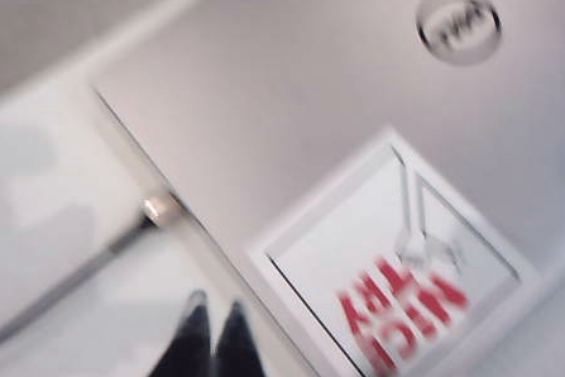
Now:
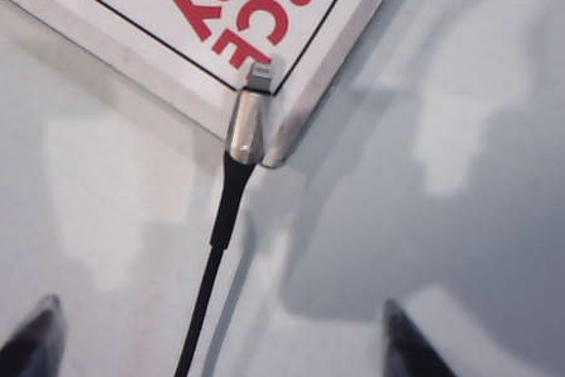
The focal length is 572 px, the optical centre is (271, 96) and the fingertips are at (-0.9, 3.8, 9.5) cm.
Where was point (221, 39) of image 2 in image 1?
[367, 342]
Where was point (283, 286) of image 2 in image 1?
out of view
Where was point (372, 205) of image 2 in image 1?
out of view
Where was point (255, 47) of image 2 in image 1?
[389, 355]
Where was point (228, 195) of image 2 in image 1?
out of view
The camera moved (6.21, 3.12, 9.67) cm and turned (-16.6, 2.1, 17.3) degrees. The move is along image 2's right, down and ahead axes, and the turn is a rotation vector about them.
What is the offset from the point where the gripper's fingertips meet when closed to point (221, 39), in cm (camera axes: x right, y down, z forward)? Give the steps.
In image 1: (367, 342)
Lens distortion: small
With the camera's turn undone = (367, 342) rotated by (16.6, -2.1, -17.3) degrees = (380, 132)
Parallax in x = 380 - 221 = 159 px
Pixels from centre = 380 - 271 = 109 px
Depth = (focal length * move right - pixels from centre * move ahead) / parallax = (572 * 6.21 - 109 * 9.67) / 159 = (3552.12 - 1054.03) / 159 = 2498.09 / 159 = 15.7 cm
Right of the camera = (x - centre x) * depth / focal length = (221 - 271) * 15.7 / 572 = -1.4 cm
Down from the camera = (y - centre y) * depth / focal length = (39 - 96) * 15.7 / 572 = -1.6 cm
Offset = (right, down, depth) - fingertips = (-1.4, -1.6, 15.7) - (-0.9, 3.8, 9.5) = (-0.5, -5.4, 6.2) cm
Would the fingertips close on that exact spot? no
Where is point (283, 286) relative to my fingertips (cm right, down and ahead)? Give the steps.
In image 1: out of view, so can't triangulate
Estimated depth ≈ 17.2 cm
Right of the camera = (x - centre x) * depth / focal length = (283 - 271) * 17.2 / 572 = 0.4 cm
Down from the camera = (y - centre y) * depth / focal length = (286 - 96) * 17.2 / 572 = 5.7 cm
Offset = (right, down, depth) - fingertips = (0.4, 5.7, 17.2) - (-0.9, 3.8, 9.5) = (1.3, 1.9, 7.7) cm
Would the fingertips close on that exact spot? no
